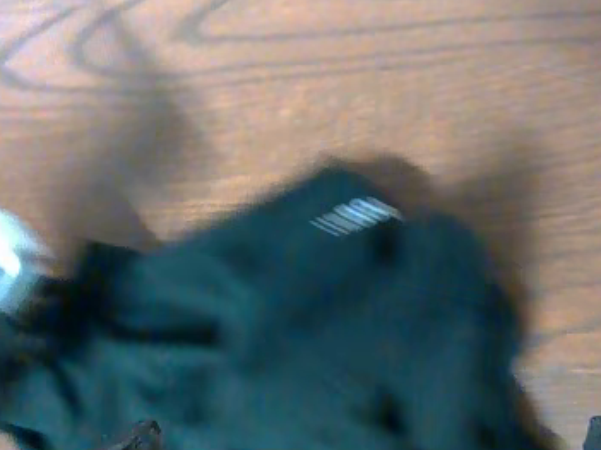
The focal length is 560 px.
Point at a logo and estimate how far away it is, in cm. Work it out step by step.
Position in the image: (358, 214)
Opposite edges: (315, 226), (391, 205)
Span in the image = sqrt((391 - 315)^2 + (226 - 205)^2) = 79 px
Real span ≈ 4.7 cm
Distance from the camera = focal length * real span / span in the image = 560 * 4.7 / 79 = 33.3 cm
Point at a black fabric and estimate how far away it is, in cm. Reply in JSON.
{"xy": [309, 343], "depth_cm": 32.9}
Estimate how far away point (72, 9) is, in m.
0.455
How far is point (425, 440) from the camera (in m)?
0.306
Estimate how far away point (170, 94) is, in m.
0.414
